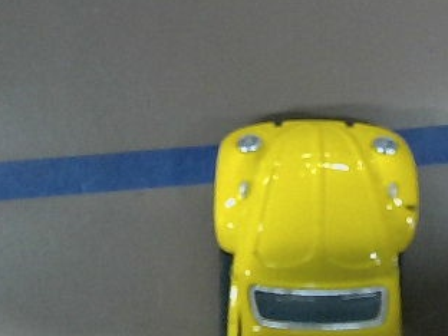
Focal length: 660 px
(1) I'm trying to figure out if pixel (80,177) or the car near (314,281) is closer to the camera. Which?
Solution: car near (314,281)
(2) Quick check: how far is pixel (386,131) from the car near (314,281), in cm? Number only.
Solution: 4.0
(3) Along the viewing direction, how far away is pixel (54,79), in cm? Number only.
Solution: 17.5
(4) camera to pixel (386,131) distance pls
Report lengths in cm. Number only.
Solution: 15.6
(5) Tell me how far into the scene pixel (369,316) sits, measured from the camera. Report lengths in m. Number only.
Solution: 0.142
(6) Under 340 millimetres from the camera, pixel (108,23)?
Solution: yes
